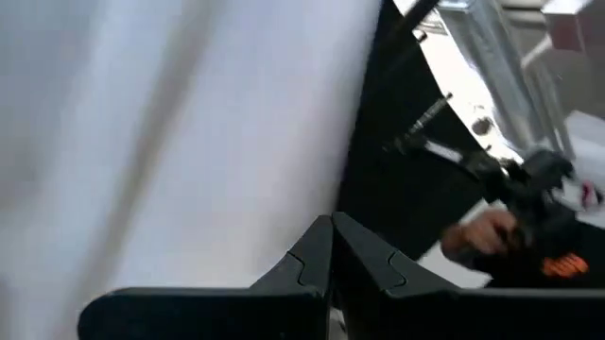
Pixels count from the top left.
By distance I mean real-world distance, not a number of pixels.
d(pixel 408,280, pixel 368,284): 0.9 centimeters
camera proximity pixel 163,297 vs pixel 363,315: pixel 163,297
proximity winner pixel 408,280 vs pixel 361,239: pixel 408,280
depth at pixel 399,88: 163.1 centimeters
